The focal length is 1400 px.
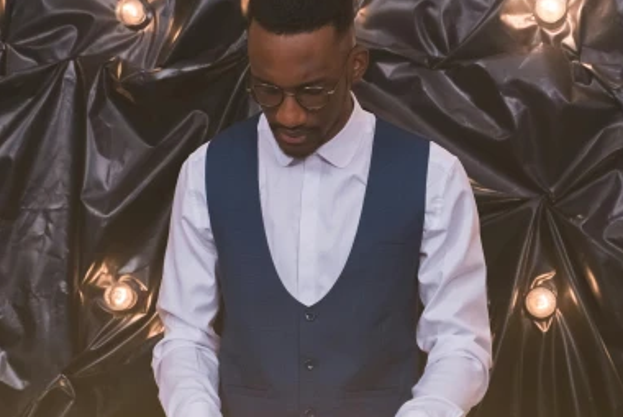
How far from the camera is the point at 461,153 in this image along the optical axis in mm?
3455

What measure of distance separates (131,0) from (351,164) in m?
0.85

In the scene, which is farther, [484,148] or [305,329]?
[484,148]

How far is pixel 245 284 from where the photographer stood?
9.69ft

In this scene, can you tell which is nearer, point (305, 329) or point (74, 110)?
point (305, 329)

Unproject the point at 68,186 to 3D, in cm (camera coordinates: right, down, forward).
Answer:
(-62, -6, 355)

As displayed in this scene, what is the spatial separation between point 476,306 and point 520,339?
499 millimetres

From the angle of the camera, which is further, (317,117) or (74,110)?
(74,110)

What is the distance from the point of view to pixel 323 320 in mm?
2917

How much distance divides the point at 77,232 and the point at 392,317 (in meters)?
0.98

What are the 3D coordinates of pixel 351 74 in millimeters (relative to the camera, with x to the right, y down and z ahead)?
(87, -290, 3042)

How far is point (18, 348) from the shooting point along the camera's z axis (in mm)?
3547

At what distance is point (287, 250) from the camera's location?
9.86ft

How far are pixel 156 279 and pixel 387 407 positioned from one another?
33.6 inches

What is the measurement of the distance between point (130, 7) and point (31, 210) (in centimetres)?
57

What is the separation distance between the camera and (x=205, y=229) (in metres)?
3.03

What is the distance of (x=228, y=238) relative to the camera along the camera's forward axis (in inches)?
118

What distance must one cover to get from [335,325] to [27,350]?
3.28ft

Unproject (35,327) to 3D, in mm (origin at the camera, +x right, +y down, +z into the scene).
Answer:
(-701, 302, 3546)

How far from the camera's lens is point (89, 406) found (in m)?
3.53

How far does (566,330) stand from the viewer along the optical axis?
3.40 metres
